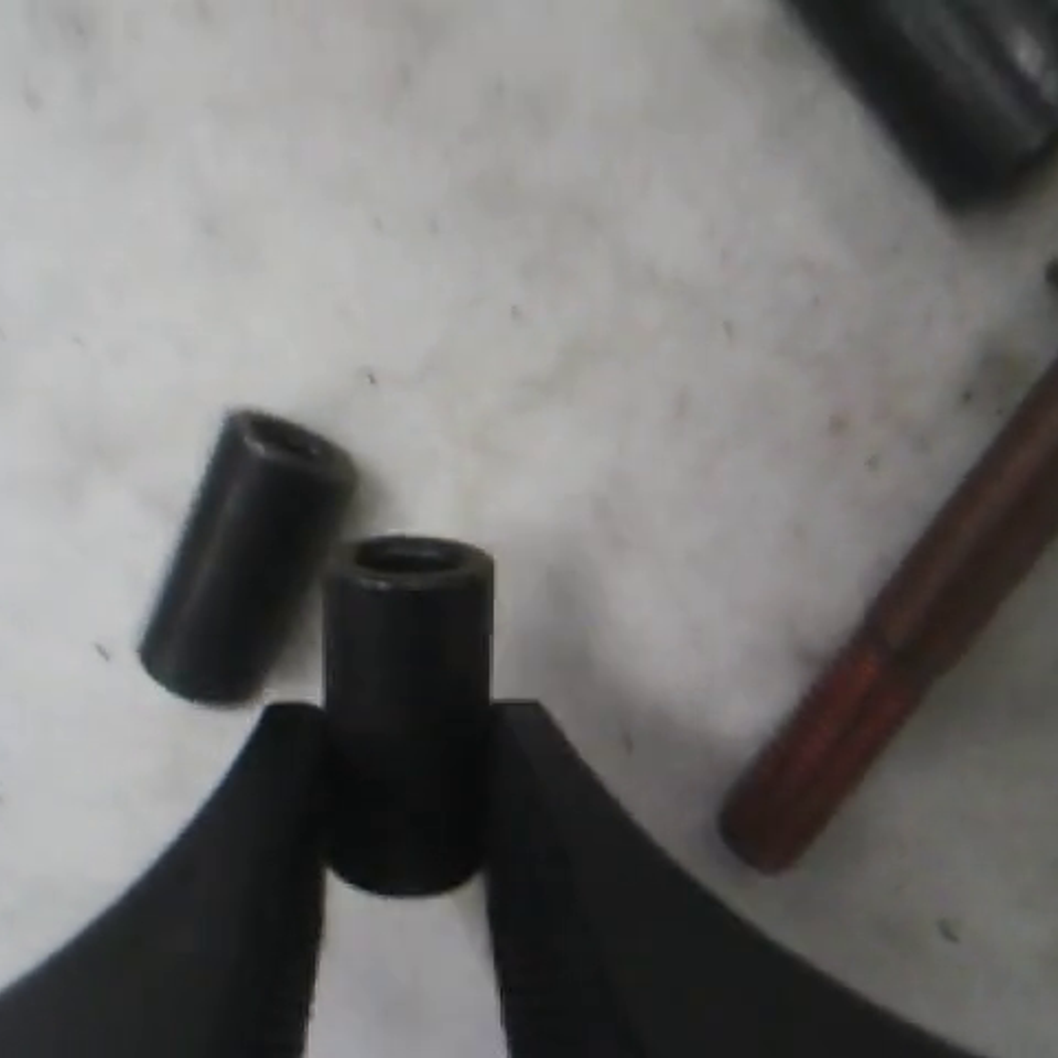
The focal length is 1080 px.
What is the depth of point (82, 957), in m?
0.070
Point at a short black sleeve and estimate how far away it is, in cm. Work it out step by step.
Position in the image: (406, 706)
Opposite edges: (407, 536), (407, 895)
Size in the image = 895 - 536 = 359 px
Real size ≈ 3.7 cm
Depth = focal length · real size / size in the image = 1080 · 3.7 / 359 = 11.1 cm
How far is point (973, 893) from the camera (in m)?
0.119
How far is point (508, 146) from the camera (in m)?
0.129
